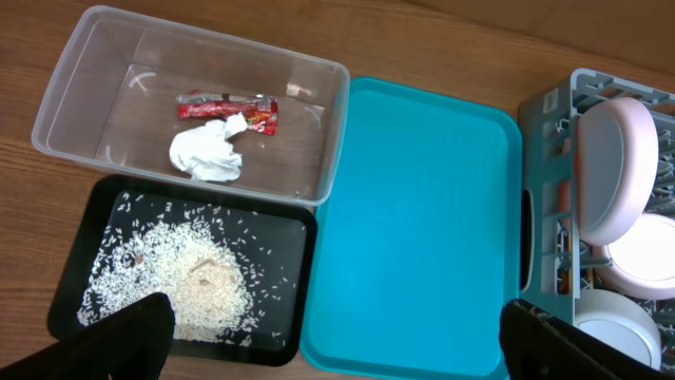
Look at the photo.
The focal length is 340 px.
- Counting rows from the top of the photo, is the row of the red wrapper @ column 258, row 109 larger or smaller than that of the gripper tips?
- smaller
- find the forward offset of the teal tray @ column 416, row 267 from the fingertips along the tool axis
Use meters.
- 0.315 m
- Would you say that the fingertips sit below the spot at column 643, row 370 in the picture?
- no
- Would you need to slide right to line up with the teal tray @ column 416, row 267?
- yes
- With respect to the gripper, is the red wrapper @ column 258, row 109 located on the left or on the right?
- left
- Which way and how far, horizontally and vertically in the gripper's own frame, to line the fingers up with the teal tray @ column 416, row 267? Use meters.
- 0.108 m right / 0.236 m down
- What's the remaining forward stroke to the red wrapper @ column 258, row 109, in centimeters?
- 39.9 cm
